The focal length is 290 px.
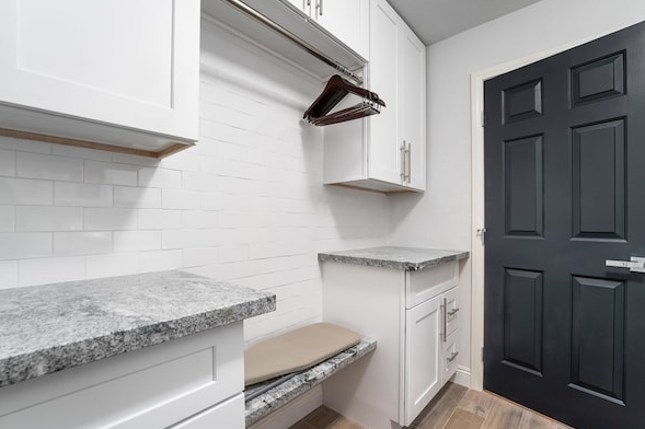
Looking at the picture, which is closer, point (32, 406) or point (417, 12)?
point (32, 406)

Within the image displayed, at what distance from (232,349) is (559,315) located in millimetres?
1820

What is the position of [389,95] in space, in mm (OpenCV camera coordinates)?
(405, -721, 1800)

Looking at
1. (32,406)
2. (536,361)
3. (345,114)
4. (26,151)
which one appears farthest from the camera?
(536,361)

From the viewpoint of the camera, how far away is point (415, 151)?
6.80 feet

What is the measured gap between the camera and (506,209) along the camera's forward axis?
1.87m

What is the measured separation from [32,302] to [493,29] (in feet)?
8.89

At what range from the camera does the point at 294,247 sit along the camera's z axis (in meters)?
1.66

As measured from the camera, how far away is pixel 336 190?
1.93 meters

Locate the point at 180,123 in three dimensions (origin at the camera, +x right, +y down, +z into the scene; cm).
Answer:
(-44, -28, 90)

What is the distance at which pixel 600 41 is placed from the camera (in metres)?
1.56

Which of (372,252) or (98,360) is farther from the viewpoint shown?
(372,252)

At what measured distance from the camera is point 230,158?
1.39 metres

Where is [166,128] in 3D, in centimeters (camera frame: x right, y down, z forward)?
(-47, -26, 87)

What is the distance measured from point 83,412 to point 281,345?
36.0 inches

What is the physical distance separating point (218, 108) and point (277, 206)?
1.81ft

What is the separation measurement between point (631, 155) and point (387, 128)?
3.90ft

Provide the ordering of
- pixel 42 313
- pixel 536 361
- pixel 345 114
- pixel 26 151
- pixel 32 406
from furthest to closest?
pixel 536 361 → pixel 345 114 → pixel 26 151 → pixel 42 313 → pixel 32 406

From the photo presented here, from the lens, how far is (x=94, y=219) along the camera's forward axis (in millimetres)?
1005

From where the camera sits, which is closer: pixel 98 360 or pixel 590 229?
pixel 98 360

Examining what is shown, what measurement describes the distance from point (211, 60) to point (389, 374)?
1759 millimetres

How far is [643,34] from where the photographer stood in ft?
4.74

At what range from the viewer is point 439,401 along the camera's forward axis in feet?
6.06
